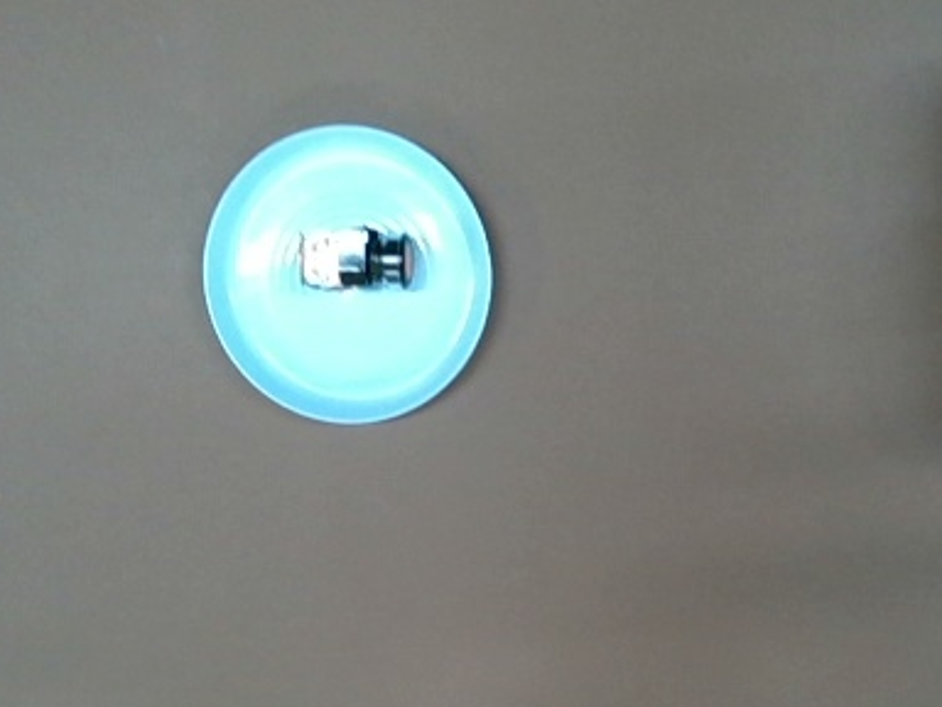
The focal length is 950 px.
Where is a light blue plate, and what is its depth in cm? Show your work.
Position in the image: (349, 357)
Edges: (244, 170), (452, 378)
Size in pixels = √((452 − 244)² + (378 − 170)²) = 294 px
Physical size ≈ 18.5 cm
Distance = focal length × physical size ÷ size in pixels = 950 × 18.5 ÷ 294 = 59.8 cm
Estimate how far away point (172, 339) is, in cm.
63.5
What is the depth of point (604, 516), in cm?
64.9
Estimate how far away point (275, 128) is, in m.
0.61
